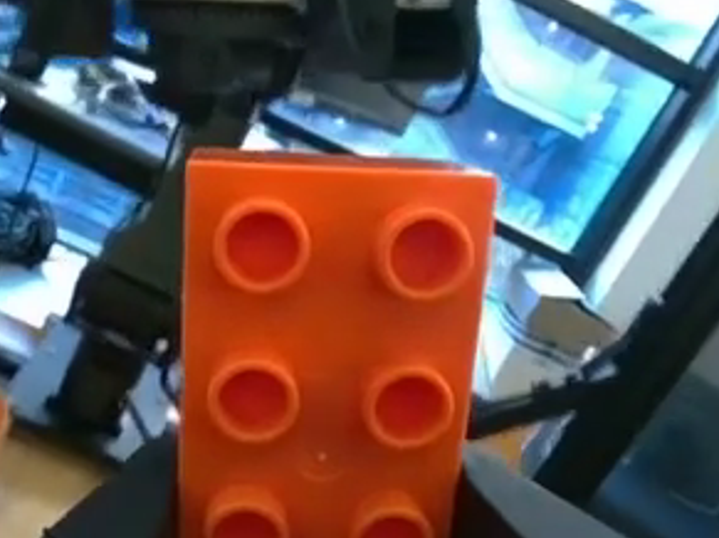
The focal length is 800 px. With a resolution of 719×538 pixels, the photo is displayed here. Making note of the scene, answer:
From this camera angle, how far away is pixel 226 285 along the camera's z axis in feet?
0.276

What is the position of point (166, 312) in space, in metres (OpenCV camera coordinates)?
(-0.143, 0.032, 0.575)

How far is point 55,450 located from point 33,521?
9.0cm

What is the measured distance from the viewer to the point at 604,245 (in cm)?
363.5

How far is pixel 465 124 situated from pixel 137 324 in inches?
121.50

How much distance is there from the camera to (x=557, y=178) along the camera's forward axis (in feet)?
11.943

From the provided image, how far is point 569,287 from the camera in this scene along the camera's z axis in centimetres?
348.9

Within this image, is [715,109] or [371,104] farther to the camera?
[715,109]

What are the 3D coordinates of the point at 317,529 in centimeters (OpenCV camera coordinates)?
(-0.5, 3.0, 9.0)

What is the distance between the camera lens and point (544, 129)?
3574 millimetres

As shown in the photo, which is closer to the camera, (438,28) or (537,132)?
(438,28)

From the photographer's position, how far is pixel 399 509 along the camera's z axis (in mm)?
88

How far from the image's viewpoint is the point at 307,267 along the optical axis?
85 mm

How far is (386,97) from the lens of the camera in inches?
13.04

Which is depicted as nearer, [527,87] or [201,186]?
[201,186]

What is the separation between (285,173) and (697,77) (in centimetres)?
373.7

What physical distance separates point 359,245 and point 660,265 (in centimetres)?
335.9
